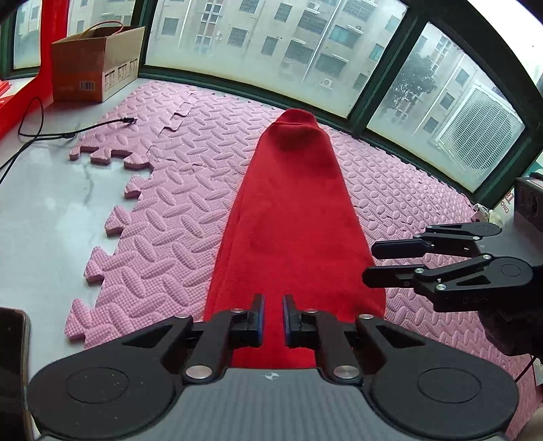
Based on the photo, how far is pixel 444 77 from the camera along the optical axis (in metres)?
0.46

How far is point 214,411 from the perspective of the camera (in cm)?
4.6

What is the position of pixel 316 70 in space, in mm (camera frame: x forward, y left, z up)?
(514, -106, 414)

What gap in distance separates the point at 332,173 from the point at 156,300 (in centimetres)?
26.4

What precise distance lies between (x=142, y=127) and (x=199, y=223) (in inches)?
8.35

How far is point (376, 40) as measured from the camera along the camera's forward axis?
16.84 inches

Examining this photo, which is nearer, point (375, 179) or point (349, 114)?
point (375, 179)

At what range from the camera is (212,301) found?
0.654ft

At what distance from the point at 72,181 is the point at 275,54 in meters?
0.52

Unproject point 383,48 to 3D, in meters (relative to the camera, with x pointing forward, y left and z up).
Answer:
(0.440, -0.270, 0.467)

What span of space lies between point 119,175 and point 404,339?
13.00 inches

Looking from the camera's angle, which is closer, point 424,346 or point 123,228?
point 424,346

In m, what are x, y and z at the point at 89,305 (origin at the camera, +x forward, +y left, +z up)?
(0.169, 0.157, -0.057)

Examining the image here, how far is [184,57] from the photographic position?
0.48 metres

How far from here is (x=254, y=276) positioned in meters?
0.20

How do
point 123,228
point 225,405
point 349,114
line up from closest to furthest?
1. point 225,405
2. point 123,228
3. point 349,114

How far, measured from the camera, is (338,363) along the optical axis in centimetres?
6.4

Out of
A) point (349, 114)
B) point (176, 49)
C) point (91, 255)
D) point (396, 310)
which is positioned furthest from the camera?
point (349, 114)

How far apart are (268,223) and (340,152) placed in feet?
1.05

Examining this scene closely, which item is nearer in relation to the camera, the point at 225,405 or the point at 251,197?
the point at 225,405

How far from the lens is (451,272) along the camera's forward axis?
14.8 cm

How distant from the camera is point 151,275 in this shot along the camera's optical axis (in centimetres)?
20.1

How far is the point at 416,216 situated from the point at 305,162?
0.27m
